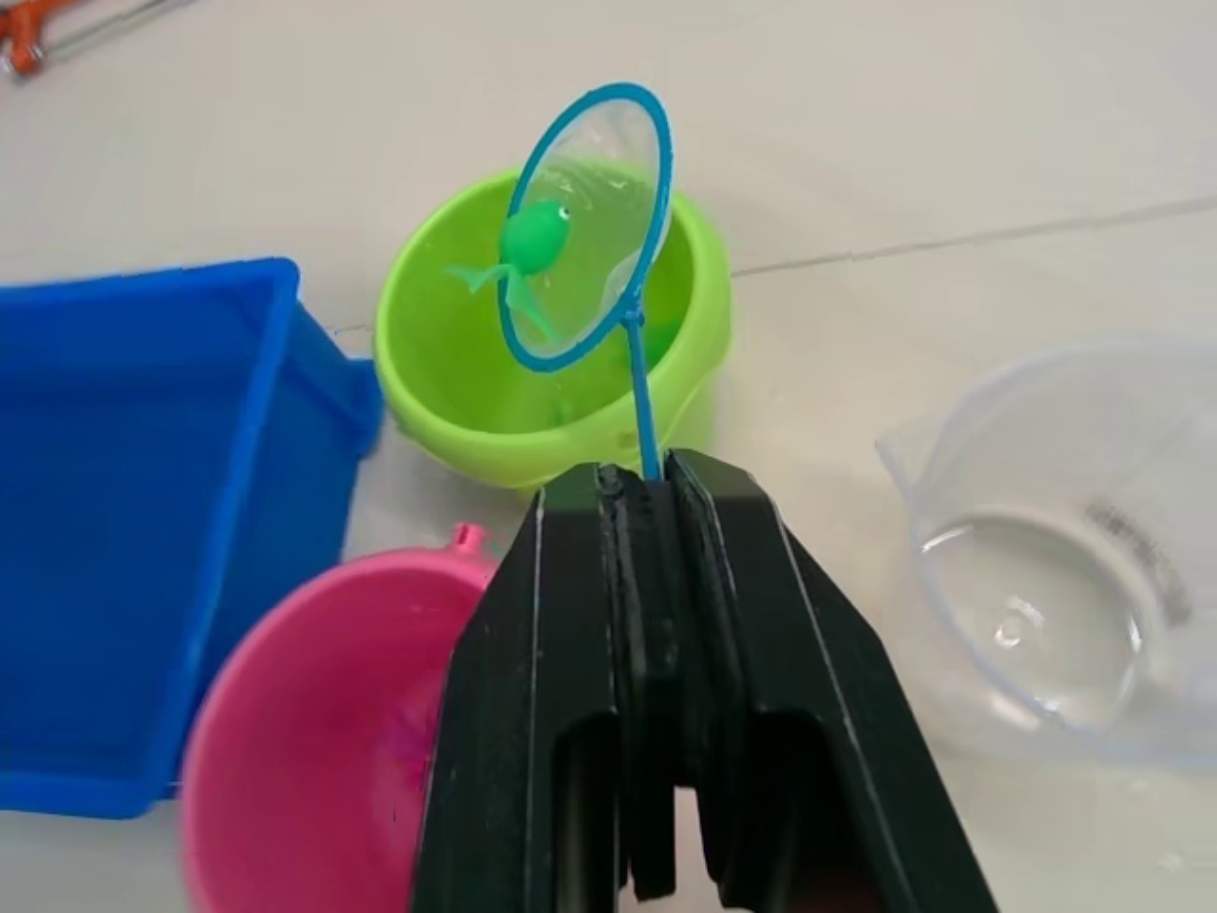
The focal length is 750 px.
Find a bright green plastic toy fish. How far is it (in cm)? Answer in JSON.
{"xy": [529, 246], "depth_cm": 20.8}
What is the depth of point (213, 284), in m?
0.295
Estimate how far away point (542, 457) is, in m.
0.224
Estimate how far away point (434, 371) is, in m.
0.268
